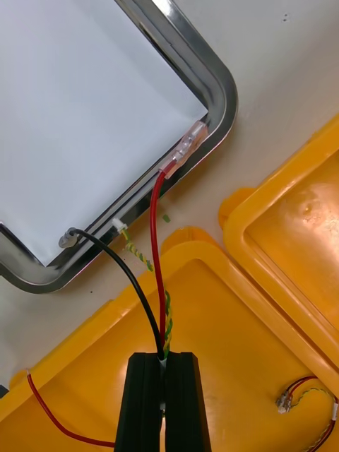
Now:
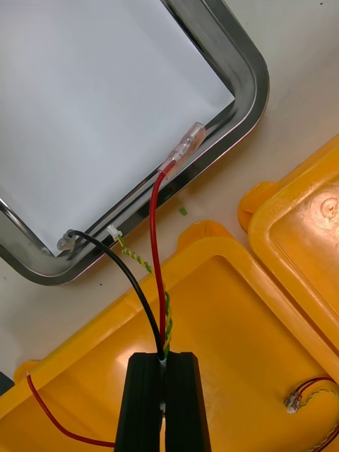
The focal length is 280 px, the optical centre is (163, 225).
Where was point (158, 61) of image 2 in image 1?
[135, 78]
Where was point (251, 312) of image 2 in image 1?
[238, 314]
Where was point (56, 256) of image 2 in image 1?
[45, 265]
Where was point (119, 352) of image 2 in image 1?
[109, 357]
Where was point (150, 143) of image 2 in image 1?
[131, 155]
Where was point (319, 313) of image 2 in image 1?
[297, 311]
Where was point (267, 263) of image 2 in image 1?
[243, 264]
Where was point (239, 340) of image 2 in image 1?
[227, 341]
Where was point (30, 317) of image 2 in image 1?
[23, 326]
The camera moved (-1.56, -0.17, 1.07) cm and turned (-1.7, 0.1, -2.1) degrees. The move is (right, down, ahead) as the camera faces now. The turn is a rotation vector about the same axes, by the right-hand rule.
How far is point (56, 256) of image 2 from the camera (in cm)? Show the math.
Match in image 1: (45, 265)
Lens distortion: small
Corrected for the turn = (45, 265) rotated by (1.7, -0.1, 2.1) degrees = (44, 252)
Parallax in x = 44 - 56 = -12 px
Pixels from centre = 44 - 163 = -119 px
Depth = (focal length · move right - pixels from centre · move ahead) / parallax = (280 · (-1.56) - (-119) · 1.07) / (-12) = (-436.8 - (-127.33)) / (-12) = -309.47 / (-12) = 25.8 cm
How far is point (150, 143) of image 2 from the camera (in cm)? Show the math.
Match in image 1: (131, 155)
Lens distortion: small
Corrected for the turn = (131, 155) rotated by (1.7, -0.1, 2.1) degrees = (133, 145)
Parallax in x = 133 - 150 = -17 px
Pixels from centre = 133 - 163 = -30 px
Depth = (focal length · move right - pixels from centre · move ahead) / parallax = (280 · (-1.56) - (-30) · 1.07) / (-17) = (-436.8 - (-32.1)) / (-17) = -404.7 / (-17) = 23.8 cm
